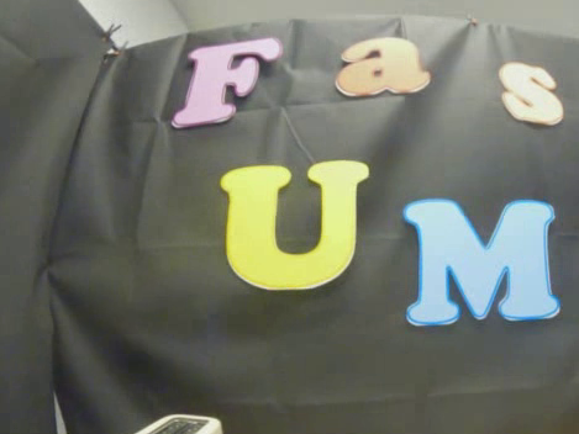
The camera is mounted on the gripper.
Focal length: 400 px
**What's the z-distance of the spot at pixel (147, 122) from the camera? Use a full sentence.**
The spot at pixel (147, 122) appears at a camera distance of 1140 mm.

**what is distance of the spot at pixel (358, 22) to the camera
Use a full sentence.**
The distance between the lens and the spot at pixel (358, 22) is 1161 mm.

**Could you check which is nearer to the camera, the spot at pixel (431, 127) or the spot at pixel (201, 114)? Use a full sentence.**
Comparing how far the spot at pixel (431, 127) and the spot at pixel (201, 114) are from the camera, the nearer is the spot at pixel (431, 127).

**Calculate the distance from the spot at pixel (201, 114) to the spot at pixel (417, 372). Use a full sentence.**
Going straight from the spot at pixel (201, 114) to the spot at pixel (417, 372) covers 989 mm.

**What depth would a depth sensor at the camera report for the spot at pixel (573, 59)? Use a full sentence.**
From where the picture was taken, the spot at pixel (573, 59) is about 990 mm away.

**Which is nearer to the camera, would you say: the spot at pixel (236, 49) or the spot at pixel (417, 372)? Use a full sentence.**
Of the spot at pixel (417, 372) and the spot at pixel (236, 49), the one nearer the lens is the spot at pixel (417, 372).

